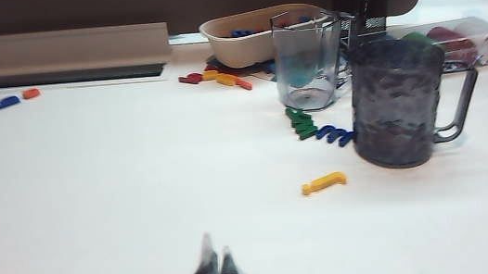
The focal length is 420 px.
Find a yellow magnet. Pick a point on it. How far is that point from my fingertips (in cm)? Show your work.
Where the fingertips would meet: at (218, 259), depth ≈ 9.6 cm
Yellow magnet: at (324, 183), depth ≈ 36.4 cm
Forward = object depth - fingertip depth = 36.4 - 9.6 = 26.8 cm
Right of the fingertips ≈ 6.6 cm
Down from the fingertips ≈ 3.9 cm
Straight-line distance = √(forward² + right² + down²) = √(26.8² + 6.6² + 3.9²) = 27.9 cm
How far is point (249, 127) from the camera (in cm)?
46.8
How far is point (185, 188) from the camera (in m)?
0.381
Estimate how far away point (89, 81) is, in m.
0.626
